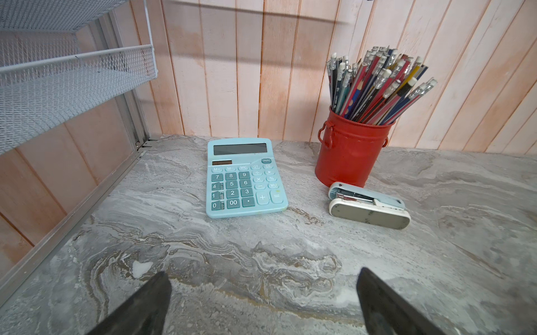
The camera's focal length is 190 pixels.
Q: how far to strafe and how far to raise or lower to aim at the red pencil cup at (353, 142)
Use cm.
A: 12.9 cm right, 0.1 cm up
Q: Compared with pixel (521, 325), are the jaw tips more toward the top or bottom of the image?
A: top
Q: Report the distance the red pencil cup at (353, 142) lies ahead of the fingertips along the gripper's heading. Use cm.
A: ~19.7 cm
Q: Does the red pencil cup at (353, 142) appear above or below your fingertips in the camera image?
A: above
